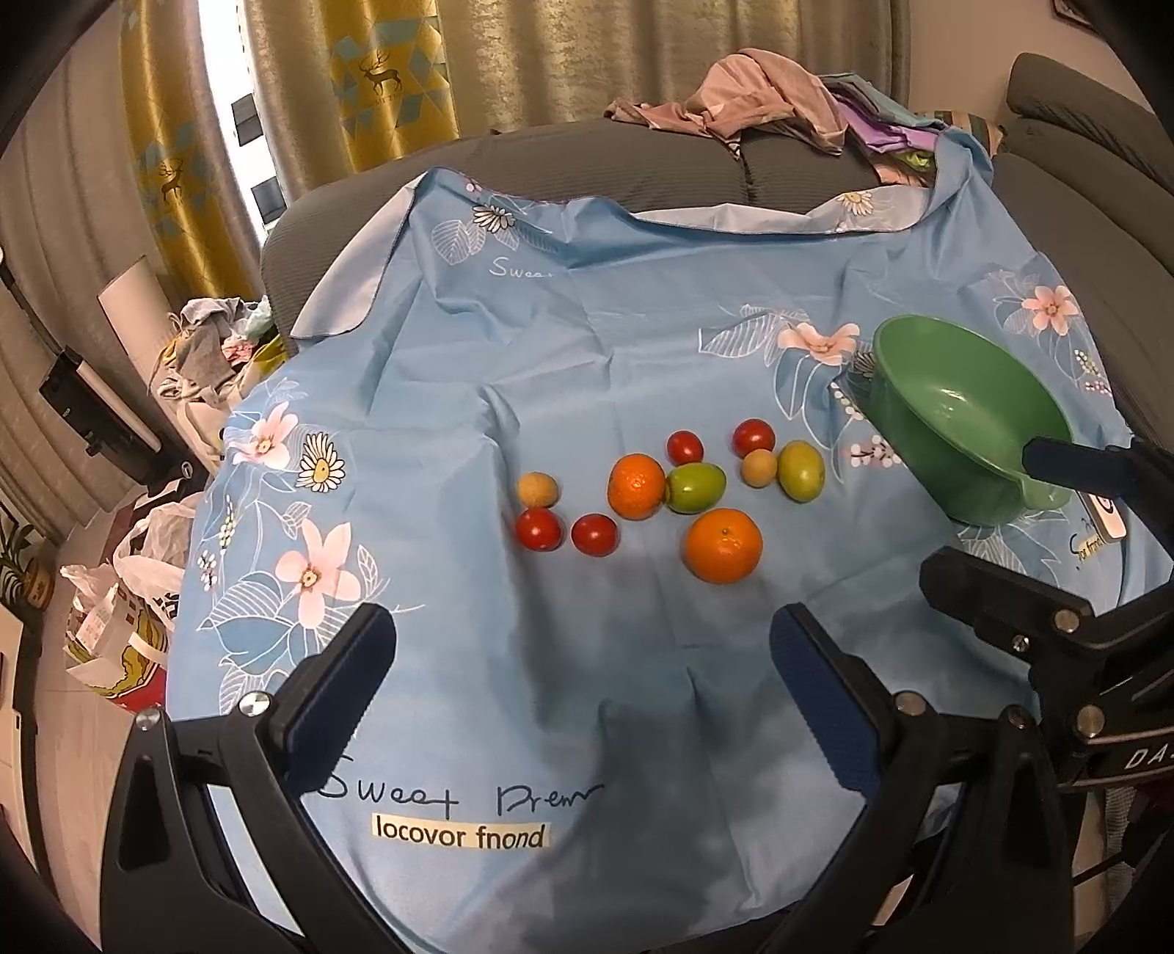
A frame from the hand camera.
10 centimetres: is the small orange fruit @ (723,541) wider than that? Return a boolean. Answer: False
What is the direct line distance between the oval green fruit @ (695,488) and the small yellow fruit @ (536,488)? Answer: 10.7 centimetres.
